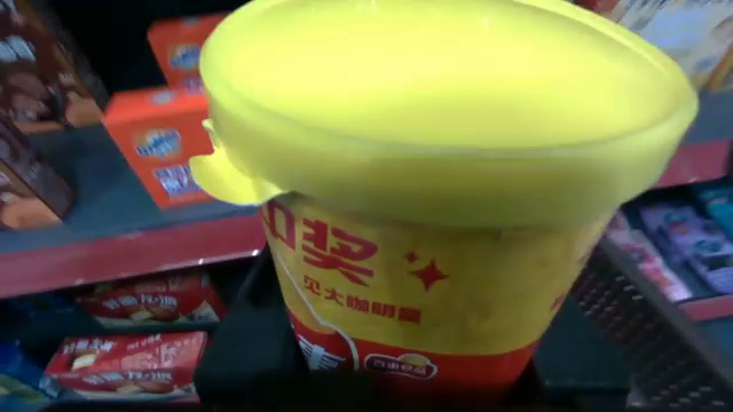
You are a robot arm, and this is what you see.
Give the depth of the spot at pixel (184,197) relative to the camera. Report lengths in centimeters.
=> 34.6 cm
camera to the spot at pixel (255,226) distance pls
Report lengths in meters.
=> 0.350 m
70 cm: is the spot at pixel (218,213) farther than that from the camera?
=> No
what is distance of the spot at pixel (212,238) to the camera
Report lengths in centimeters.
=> 35.2 cm
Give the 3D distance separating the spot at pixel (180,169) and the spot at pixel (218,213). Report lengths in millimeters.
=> 49 mm
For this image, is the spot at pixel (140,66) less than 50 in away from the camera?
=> Yes
